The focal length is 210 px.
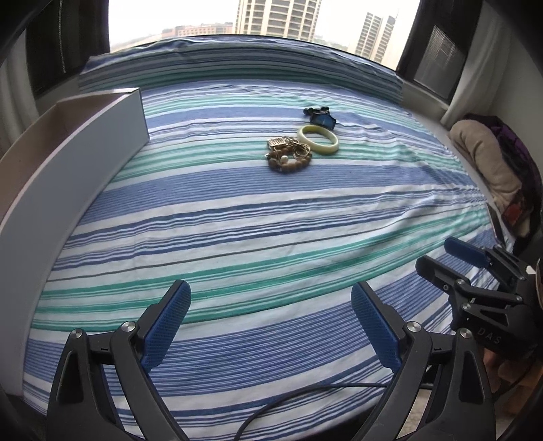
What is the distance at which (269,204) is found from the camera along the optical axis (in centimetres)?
25.0

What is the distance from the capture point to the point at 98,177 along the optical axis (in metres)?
0.209

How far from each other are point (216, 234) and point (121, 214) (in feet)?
0.417

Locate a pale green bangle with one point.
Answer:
(318, 139)

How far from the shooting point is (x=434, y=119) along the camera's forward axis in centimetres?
78.7

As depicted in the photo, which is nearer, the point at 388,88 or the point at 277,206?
the point at 277,206

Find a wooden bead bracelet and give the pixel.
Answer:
[291, 163]

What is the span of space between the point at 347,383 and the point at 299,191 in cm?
23.3

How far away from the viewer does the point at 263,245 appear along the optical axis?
0.218 metres

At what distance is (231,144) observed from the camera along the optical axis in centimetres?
30.9

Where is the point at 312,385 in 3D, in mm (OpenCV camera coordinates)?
(38, 143, 142)

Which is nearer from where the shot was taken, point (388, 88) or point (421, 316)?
point (421, 316)

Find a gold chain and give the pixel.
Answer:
[288, 144]

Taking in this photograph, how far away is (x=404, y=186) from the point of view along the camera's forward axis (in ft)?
1.040

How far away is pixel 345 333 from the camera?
0.174 m

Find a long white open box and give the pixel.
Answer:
[68, 170]

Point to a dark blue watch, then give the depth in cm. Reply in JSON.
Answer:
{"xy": [323, 119], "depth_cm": 35.6}

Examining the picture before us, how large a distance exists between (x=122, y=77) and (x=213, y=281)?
0.638m

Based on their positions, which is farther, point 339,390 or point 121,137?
point 121,137

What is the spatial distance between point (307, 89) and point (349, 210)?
17.71 inches

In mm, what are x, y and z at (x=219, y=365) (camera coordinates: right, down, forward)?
(-42, 120, 145)

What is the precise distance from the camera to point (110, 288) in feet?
0.527
